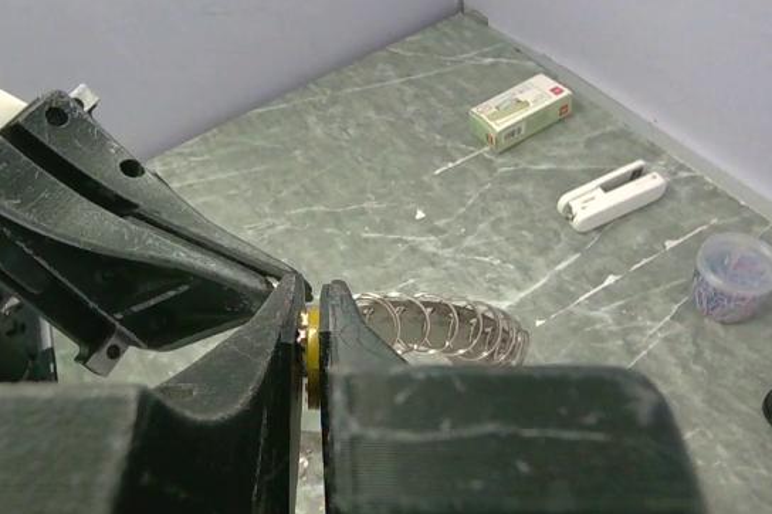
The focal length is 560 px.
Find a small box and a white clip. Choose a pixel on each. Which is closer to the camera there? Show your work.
Small box: at (517, 114), depth ≈ 65.4 cm
White clip: at (630, 188), depth ≈ 56.1 cm
Compare the depths: 56.1 < 65.4
Closer: white clip
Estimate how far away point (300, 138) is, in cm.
76.7
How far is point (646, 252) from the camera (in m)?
0.54
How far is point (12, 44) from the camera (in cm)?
65.7
